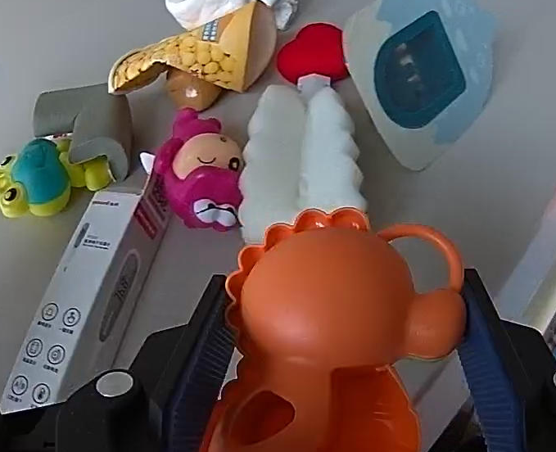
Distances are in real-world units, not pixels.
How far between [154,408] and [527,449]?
0.06m

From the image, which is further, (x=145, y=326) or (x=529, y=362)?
(x=145, y=326)

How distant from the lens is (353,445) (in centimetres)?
10.0

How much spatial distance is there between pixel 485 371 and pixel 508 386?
0.01 m

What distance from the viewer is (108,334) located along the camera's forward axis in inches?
7.71

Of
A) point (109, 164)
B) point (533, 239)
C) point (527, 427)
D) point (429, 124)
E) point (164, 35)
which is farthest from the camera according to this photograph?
point (164, 35)

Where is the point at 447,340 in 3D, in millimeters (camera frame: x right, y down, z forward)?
(34, 24, 99)

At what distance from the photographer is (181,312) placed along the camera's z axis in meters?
0.21

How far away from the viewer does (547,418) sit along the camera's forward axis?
0.228ft

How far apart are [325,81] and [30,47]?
33.0 centimetres

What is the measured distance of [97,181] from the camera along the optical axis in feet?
0.86

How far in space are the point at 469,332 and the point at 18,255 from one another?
239 mm

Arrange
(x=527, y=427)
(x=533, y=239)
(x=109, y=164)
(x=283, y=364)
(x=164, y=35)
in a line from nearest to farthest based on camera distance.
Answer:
(x=527, y=427) → (x=283, y=364) → (x=533, y=239) → (x=109, y=164) → (x=164, y=35)

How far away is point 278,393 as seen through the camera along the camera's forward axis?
10.0 centimetres

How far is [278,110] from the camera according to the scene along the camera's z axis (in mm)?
227

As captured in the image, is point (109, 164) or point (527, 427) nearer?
point (527, 427)

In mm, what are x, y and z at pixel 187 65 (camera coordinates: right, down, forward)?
(-49, -83, 254)

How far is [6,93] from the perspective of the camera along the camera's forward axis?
37.8cm

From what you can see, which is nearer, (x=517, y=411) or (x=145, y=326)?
(x=517, y=411)

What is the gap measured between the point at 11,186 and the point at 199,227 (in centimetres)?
11.7

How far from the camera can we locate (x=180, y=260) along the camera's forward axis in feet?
0.74

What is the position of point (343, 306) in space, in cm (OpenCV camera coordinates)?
(1.3, 1.6, 10.0)

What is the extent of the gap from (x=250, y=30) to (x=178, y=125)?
0.216 ft
